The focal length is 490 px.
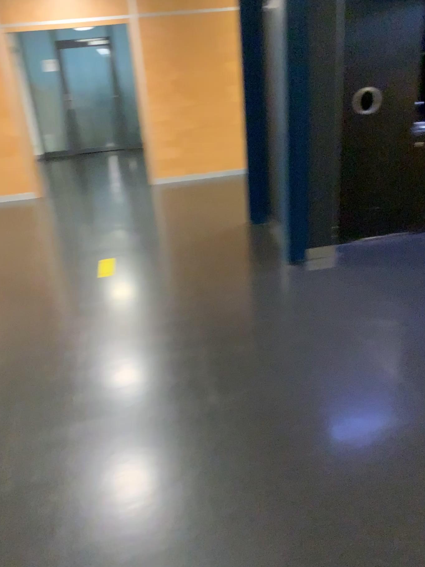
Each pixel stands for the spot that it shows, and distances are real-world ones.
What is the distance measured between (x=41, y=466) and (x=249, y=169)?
322cm

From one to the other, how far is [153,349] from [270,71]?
6.69 feet

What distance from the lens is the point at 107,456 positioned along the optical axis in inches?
80.6

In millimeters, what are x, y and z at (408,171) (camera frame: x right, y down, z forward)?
(1604, -913, 4021)

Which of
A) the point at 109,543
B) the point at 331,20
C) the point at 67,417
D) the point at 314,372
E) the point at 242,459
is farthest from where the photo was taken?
the point at 331,20

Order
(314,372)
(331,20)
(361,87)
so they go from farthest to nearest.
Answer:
(361,87) > (331,20) > (314,372)

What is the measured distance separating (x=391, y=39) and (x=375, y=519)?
331 centimetres

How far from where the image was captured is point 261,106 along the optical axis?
4.06 meters

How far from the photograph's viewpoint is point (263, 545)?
1.62m

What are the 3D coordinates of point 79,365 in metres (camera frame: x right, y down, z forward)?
(-0.73, 0.45, 2.70)

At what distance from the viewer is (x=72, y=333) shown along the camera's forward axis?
120 inches

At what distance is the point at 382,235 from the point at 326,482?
2.81m

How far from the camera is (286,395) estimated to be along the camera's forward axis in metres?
2.32

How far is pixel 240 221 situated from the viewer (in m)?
4.84

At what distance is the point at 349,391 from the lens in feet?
7.58

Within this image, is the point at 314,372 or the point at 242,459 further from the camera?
the point at 314,372

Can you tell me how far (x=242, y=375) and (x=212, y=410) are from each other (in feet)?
0.99

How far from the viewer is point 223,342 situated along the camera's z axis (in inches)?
111

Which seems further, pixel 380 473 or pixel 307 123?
pixel 307 123

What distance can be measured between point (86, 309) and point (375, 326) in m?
1.86

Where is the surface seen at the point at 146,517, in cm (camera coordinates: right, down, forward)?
(-23, 83, 176)

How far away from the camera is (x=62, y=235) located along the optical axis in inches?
193

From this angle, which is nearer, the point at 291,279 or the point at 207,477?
the point at 207,477
